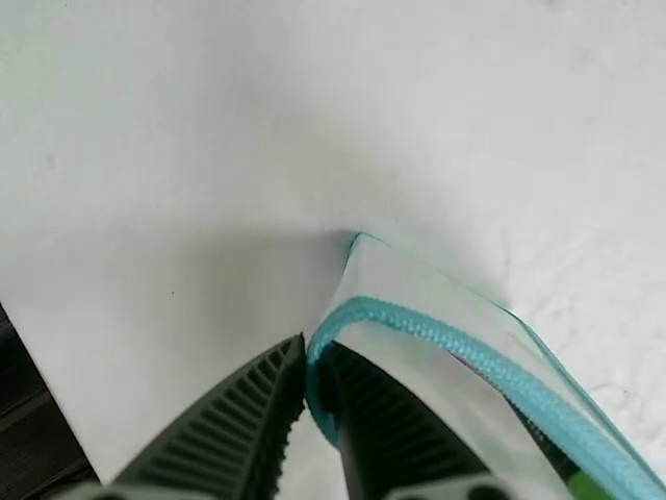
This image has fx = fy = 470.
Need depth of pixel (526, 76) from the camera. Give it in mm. 338
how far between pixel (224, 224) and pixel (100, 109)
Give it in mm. 114
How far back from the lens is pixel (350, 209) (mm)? 311
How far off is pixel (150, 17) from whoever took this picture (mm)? 329
